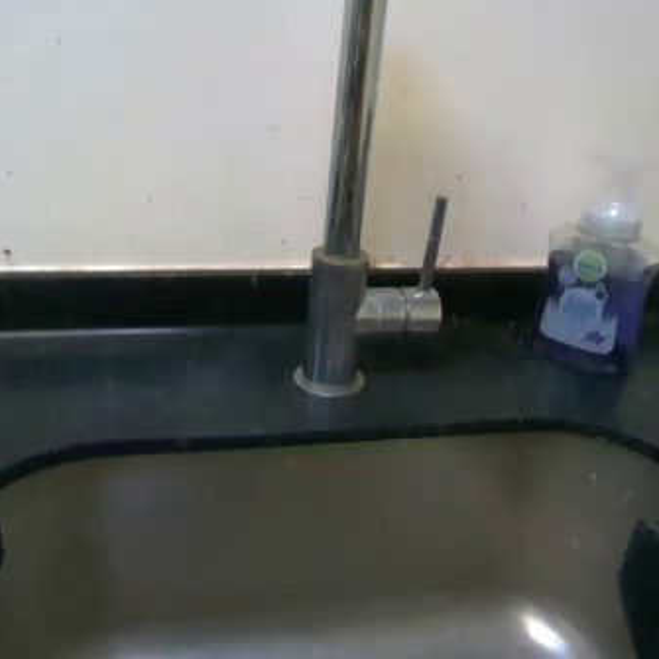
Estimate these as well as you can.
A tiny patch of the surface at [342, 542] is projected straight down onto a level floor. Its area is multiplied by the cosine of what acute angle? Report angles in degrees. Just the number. 78
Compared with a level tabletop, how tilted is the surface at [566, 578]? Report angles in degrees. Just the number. 65
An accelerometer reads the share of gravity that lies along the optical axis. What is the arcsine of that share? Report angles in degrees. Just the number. 28
